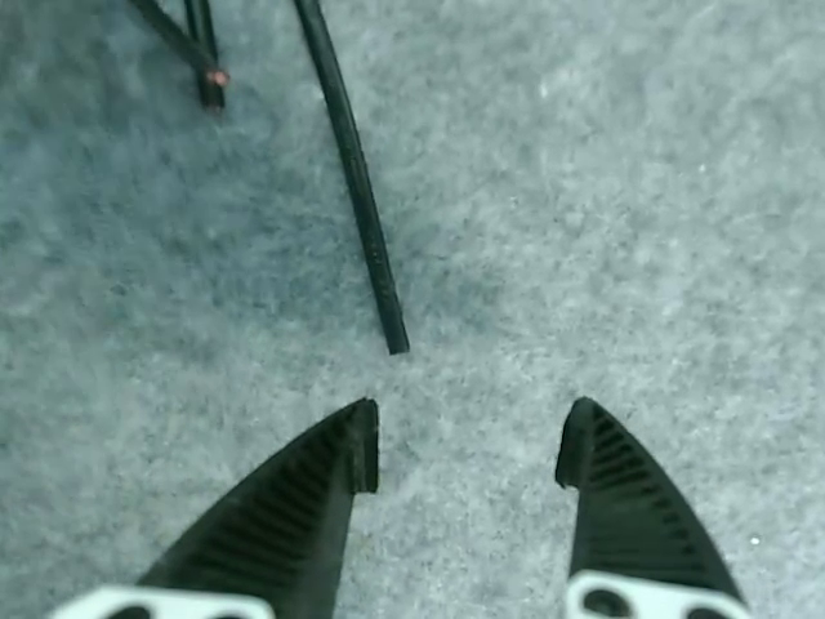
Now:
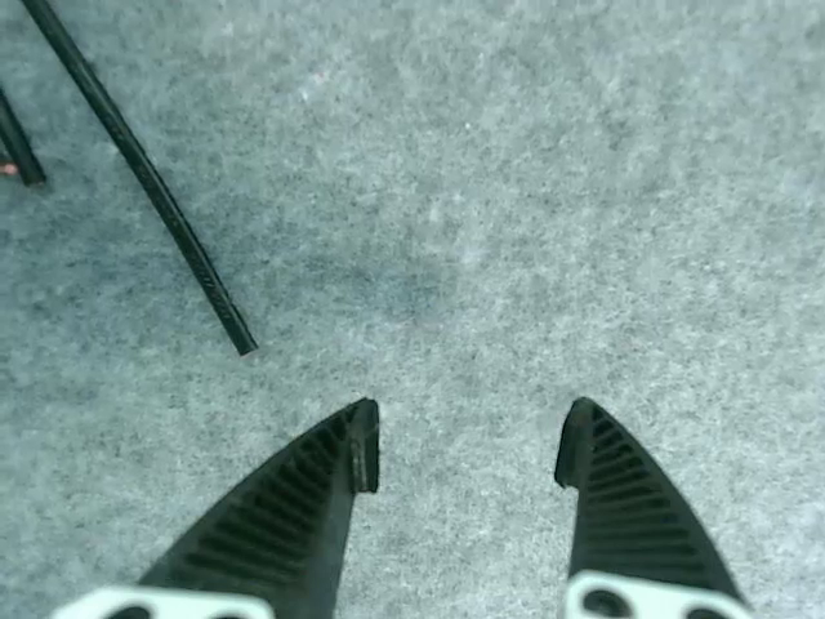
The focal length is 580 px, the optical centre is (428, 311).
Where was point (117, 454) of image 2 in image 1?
[219, 426]
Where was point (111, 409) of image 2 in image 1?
[224, 375]
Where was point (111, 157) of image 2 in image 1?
[312, 103]
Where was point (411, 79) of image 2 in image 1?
[654, 103]
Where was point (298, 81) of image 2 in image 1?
[534, 73]
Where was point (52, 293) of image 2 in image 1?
[199, 234]
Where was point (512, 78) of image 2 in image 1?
[761, 129]
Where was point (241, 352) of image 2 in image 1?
[391, 351]
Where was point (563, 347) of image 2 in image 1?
[729, 428]
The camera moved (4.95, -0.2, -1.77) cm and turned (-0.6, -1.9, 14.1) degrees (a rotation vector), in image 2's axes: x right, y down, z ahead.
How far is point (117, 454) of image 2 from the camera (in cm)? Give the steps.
In image 1: (219, 426)
Lens distortion: small
With the camera's turn undone = (219, 426) rotated by (0.6, 1.9, -14.1) degrees = (274, 463)
Parallax in x = 274 - 117 = 157 px
Pixels from centre = 274 - 428 = -154 px
Depth = (focal length × move right - pixels from centre × move ahead) / parallax = (580 × 4.95 - (-154) × (-1.77)) / 157 = (2871 - 272.58) / 157 = 2598.42 / 157 = 16.6 cm
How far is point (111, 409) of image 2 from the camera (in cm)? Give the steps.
In image 1: (224, 375)
Lens distortion: small
With the camera's turn undone = (224, 375) rotated by (0.6, 1.9, -14.1) degrees = (266, 413)
Parallax in x = 266 - 111 = 155 px
Pixels from centre = 266 - 428 = -162 px
Depth = (focal length × move right - pixels from centre × move ahead) / parallax = (580 × 4.95 - (-162) × (-1.77)) / 155 = (2871 - 286.74) / 155 = 2584.26 / 155 = 16.7 cm
